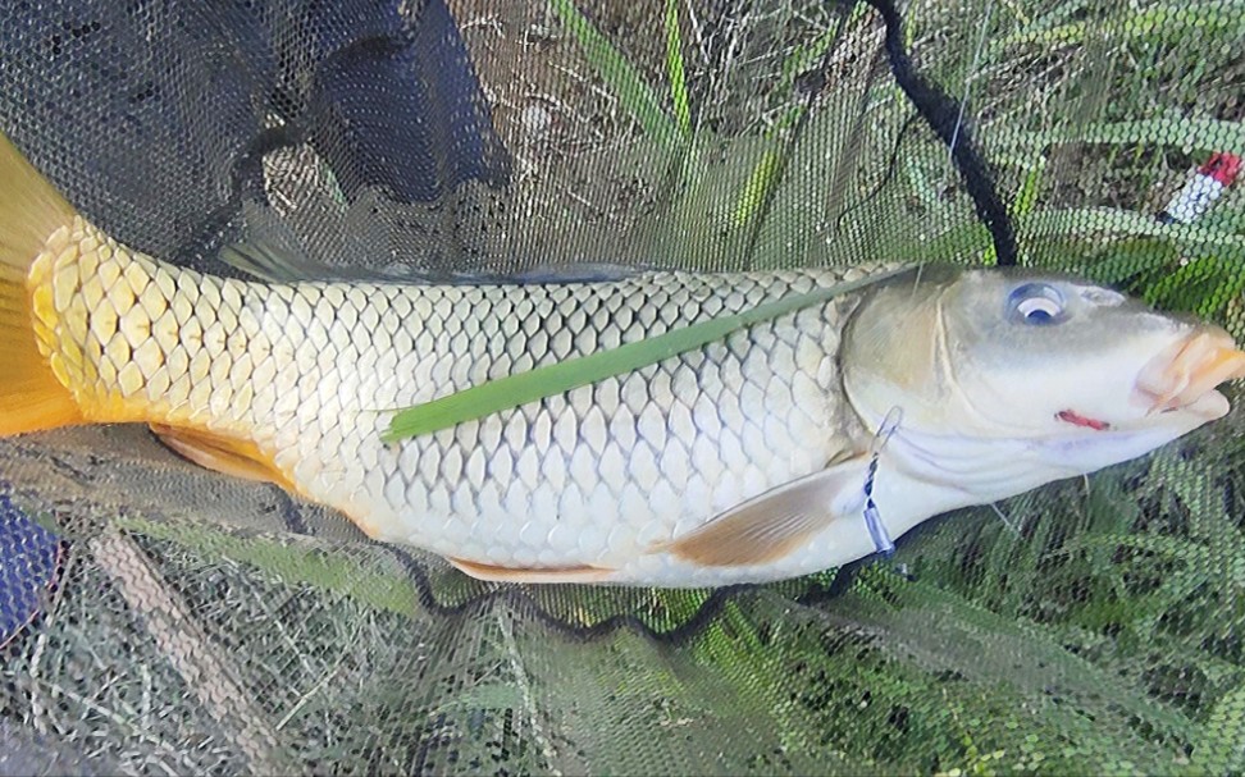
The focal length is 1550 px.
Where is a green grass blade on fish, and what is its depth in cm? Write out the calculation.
Location: (597, 365)
Opposite edges: (382, 438), (901, 269)
Apparent size = √((901 - 382)² + (438 - 269)²) = 546 px
True size ≈ 18.0 cm
Depth = focal length · true size / apparent size = 1550 · 18.0 / 546 = 51.1 cm
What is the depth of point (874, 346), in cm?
50.9
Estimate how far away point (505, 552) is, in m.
0.537
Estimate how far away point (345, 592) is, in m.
0.539
